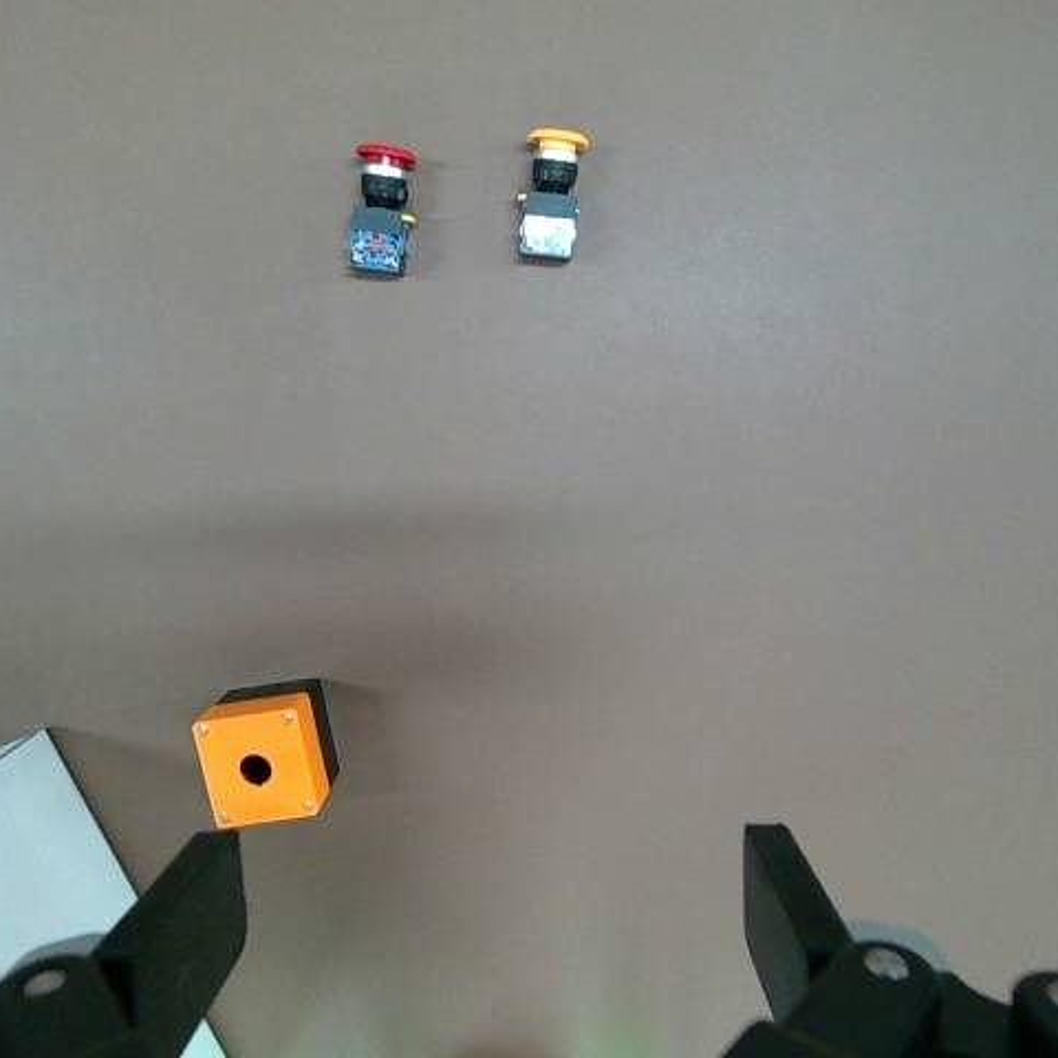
> If the red-capped button near column 380, row 210 is tapped gently on its left side as the camera sees it, so it shifts a bit, are the orange-capped button near column 547, row 197 and the red-capped button near column 380, row 210 further apart or closer together afterwards?
closer together
> A robot computes the horizontal offset from the red-capped button near column 380, row 210 to the orange-capped button near column 547, row 197 in image pixels, with x increasing rightward. Is that offset negative or positive?
positive
> If a hook dragged the orange box near column 265, row 754 horizontally until it reached the nearer side edge of the picture, would it move left or right?
left
